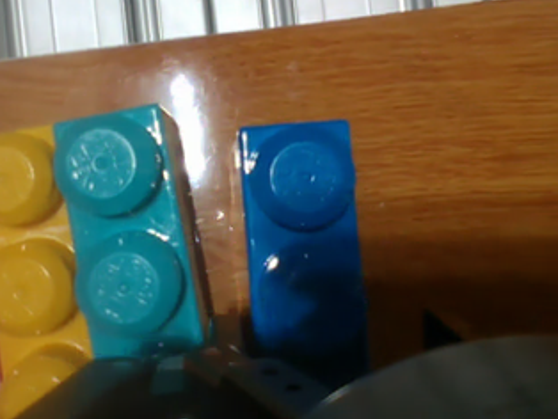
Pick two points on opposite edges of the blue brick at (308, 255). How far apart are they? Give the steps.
Real span: about 2.9 cm
Edges: (249, 259), (359, 252)
Span in the image = sqrt((359 - 249)^2 + (259 - 252)^2) = 110 px
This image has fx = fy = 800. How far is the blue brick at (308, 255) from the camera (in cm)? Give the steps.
Distance = focal length * real span / span in the image = 800 * 2.9 / 110 = 21.1 cm
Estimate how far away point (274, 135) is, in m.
0.214
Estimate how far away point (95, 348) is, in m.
0.220
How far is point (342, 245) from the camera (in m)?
0.213
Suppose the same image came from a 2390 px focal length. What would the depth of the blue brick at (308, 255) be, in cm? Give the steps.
Distance = focal length * real span / span in the image = 2390 * 2.9 / 110 = 63.0 cm
